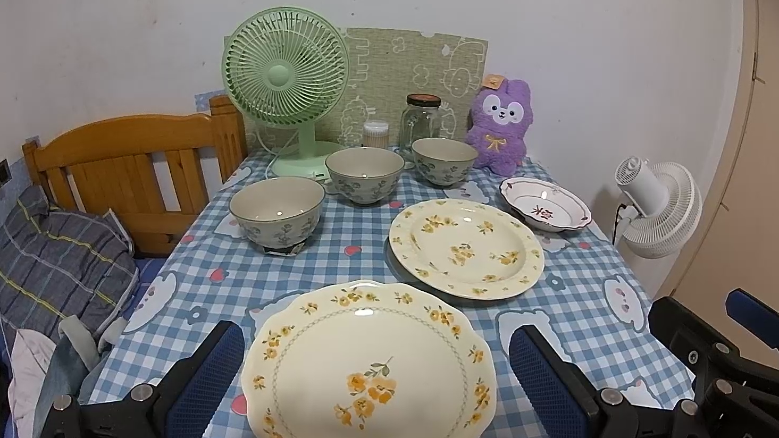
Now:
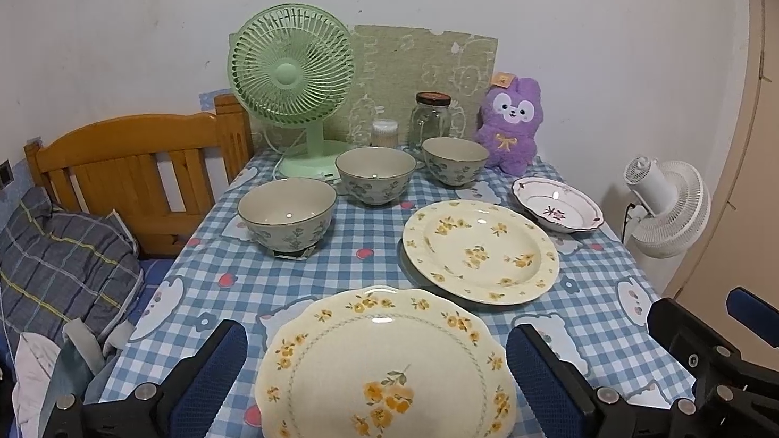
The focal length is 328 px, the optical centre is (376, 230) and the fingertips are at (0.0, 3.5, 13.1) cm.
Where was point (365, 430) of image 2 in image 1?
[347, 420]
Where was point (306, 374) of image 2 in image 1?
[292, 364]
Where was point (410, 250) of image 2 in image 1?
[396, 247]
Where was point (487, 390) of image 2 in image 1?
[468, 382]
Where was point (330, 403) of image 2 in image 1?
[314, 393]
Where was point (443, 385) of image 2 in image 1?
[425, 377]
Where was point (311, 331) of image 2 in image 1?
[297, 323]
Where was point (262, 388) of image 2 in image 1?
[248, 377]
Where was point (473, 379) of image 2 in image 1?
[454, 371]
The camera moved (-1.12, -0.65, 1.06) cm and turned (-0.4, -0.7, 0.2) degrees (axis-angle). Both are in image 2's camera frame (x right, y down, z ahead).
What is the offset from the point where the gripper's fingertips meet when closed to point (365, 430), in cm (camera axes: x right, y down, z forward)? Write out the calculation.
Same point in image 1: (347, 420)
Lens distortion: too large to triangulate
Estimated depth ≈ 22.9 cm
Right of the camera ≈ -0.9 cm
Down from the camera ≈ 16.2 cm
Offset = (right, down, depth) − fingertips = (-0.9, 16.2, 22.9) − (0.0, 3.5, 13.1) = (-0.9, 12.7, 9.8) cm
Between the fingers? no
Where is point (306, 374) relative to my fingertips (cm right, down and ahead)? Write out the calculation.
Same point in image 1: (292, 364)
Lens distortion: small
Without the rotation = (292, 364) rotated by (0.4, 0.7, -0.2) degrees = (297, 361)
Parallax in y = 361 − 374 = -13 px
Pixels from centre = 361 − 230 = 131 px
Depth = (focal length × move down − pixels from centre × move ahead) ÷ parallax = (328 × (-0.65) − 131 × 1.06) ÷ (-13) = (-213.2 − 138.86) ÷ (-13) = -352.06 ÷ (-13) = 27.1 cm
Right of the camera ≈ -6.3 cm
Down from the camera ≈ 13.0 cm
Offset = (right, down, depth) − fingertips = (-6.3, 13.0, 27.1) − (0.0, 3.5, 13.1) = (-6.3, 9.5, 14.0) cm
Between the fingers? no
